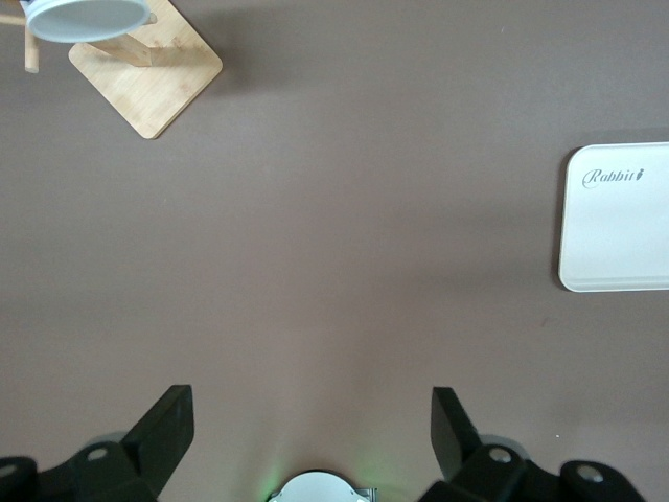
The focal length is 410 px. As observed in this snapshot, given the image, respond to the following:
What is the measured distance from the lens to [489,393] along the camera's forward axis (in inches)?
26.57

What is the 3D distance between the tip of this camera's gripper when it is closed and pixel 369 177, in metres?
0.480

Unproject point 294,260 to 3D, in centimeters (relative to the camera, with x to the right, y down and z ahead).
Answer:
(-6.8, 0.9, 63.5)

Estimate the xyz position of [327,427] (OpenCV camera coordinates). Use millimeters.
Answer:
(-17, 295, 695)

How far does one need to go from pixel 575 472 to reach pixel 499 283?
574mm

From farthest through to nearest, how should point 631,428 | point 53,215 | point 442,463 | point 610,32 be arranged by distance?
point 631,428
point 53,215
point 610,32
point 442,463

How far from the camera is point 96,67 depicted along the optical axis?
1.877 feet

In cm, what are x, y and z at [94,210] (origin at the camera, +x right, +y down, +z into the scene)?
(-37.8, -7.0, 62.6)

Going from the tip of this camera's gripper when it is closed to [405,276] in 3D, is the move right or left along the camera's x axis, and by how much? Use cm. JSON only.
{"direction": "right", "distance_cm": 11.6}

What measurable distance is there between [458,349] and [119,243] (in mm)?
568

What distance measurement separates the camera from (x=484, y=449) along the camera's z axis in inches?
4.29

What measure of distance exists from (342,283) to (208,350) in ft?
0.822

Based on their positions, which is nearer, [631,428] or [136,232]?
[136,232]

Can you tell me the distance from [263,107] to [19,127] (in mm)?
370

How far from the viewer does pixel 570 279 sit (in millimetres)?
624

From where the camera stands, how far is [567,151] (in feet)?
1.938

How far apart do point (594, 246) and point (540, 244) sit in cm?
8.0

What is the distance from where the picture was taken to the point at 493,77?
0.572 meters

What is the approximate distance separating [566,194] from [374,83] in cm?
32.8

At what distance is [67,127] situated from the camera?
1.969 ft

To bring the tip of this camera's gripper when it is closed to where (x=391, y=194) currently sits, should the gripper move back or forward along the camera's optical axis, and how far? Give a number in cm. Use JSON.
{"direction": "forward", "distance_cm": 44.6}

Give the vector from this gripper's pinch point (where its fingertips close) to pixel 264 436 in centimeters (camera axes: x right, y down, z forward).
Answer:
(-11.6, 25.3, 53.7)

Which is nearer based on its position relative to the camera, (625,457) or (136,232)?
(136,232)

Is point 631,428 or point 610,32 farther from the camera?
point 631,428

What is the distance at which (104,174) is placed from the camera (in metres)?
0.614

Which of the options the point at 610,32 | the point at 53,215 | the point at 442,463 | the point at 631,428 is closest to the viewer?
the point at 442,463

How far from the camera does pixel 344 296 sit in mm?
645
